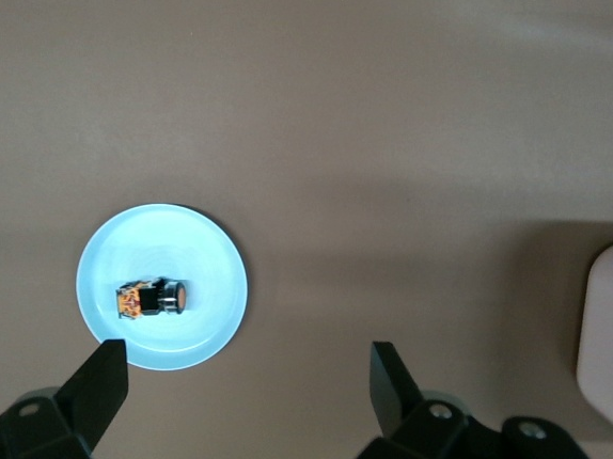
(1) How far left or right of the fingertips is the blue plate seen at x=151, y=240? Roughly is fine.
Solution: 0.13 m to the left.
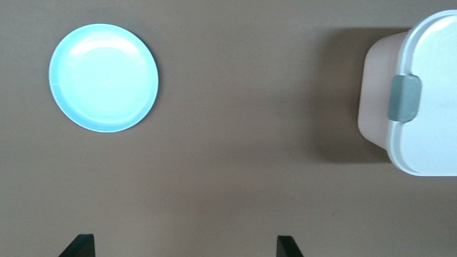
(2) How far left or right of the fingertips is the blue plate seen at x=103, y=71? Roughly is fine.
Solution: 0.17 m to the left.
